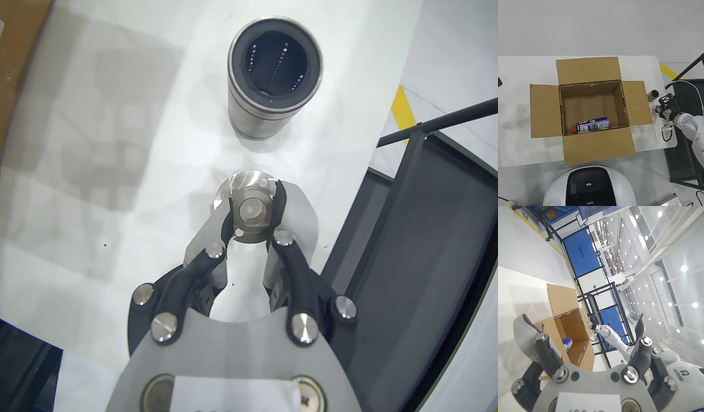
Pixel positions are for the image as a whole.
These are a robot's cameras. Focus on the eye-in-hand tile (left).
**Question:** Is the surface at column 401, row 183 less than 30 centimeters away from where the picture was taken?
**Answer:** no

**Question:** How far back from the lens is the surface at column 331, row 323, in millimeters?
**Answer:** 66

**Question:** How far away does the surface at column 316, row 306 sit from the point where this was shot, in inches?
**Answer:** 2.5

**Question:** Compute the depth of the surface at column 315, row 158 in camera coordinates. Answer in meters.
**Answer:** 0.167

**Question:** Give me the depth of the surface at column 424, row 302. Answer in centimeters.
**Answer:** 41.9

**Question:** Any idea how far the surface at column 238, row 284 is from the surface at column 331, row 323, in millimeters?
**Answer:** 123

